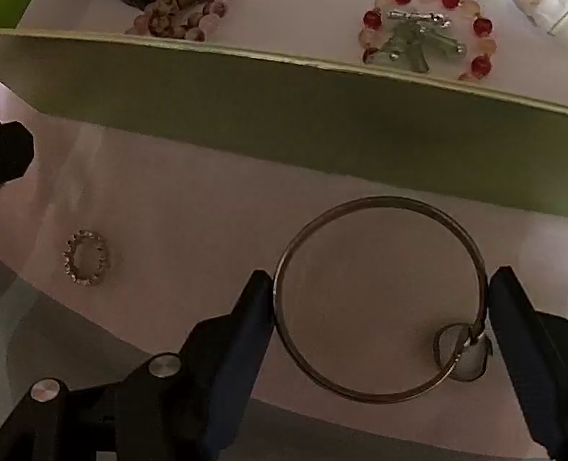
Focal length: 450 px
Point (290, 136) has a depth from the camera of 13.2cm.
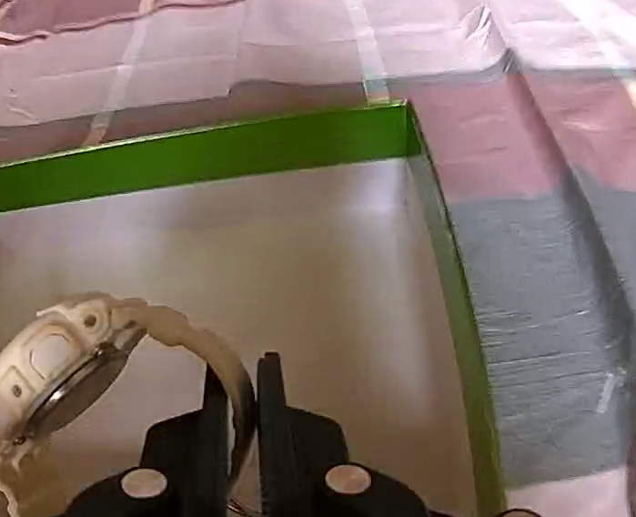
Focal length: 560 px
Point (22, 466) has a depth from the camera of 10.7cm.
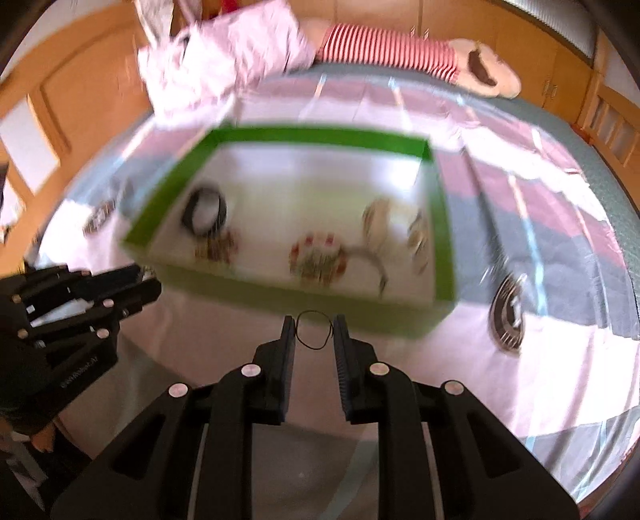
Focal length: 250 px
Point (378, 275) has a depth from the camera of 22.6cm.
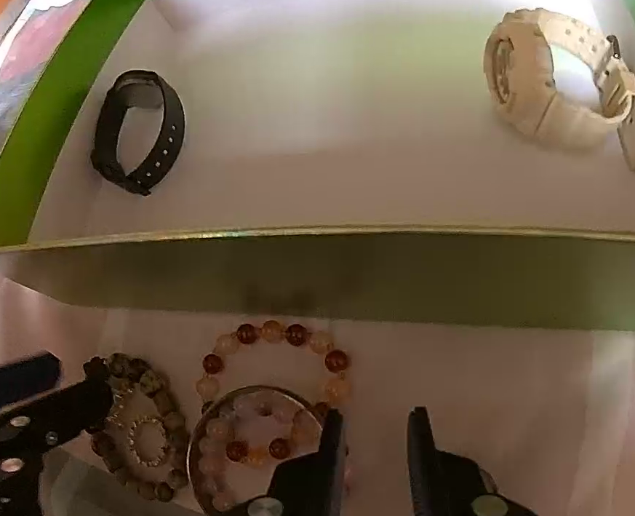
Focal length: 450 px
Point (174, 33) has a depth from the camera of 28.1cm.
